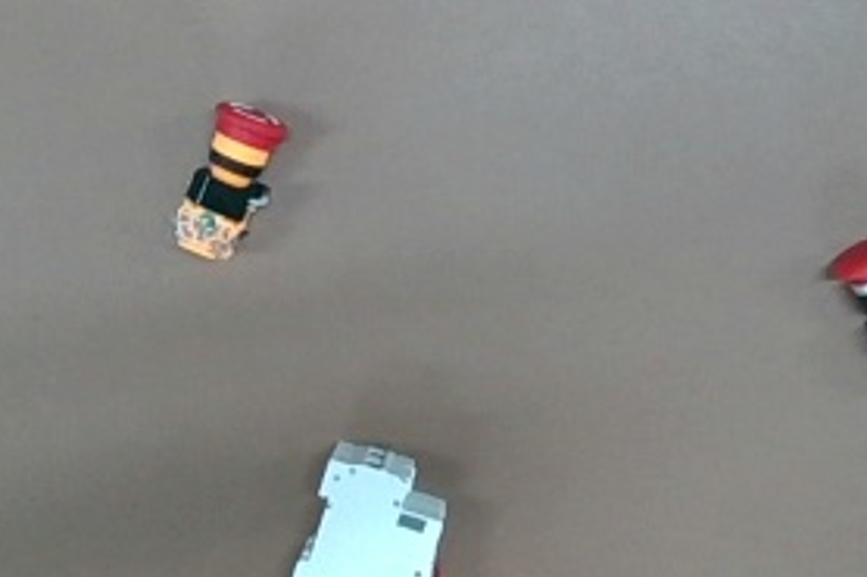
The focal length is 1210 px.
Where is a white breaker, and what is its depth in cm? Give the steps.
Pixel: (369, 528)
Edges: (318, 516), (437, 553)
Apparent size = √((437 − 318)² + (553 − 516)²) = 125 px
True size ≈ 6.4 cm
Distance from the camera = focal length × true size ÷ apparent size = 1210 × 6.4 ÷ 125 = 62.0 cm
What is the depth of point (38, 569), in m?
0.66
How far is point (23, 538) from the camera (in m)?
0.66
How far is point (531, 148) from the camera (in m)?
0.63
